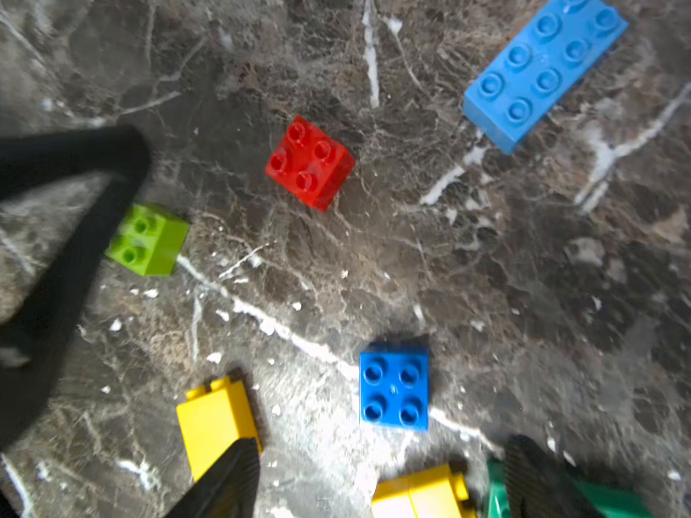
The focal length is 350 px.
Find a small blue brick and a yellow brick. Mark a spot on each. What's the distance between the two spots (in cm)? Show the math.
Small blue brick: at (393, 385), depth ≈ 15.9 cm
Yellow brick: at (421, 511), depth ≈ 15.8 cm
Gap in the image plane ≈ 5.4 cm
Depth gap = 15.9 - 15.8 = 0.1 cm
Total distance = √(gap in the image plane² + depth gap²) = √(5.4² + 0.1²) = 5.4 cm
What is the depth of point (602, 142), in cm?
16.3
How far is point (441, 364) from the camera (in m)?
0.17
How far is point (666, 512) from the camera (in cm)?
15.2
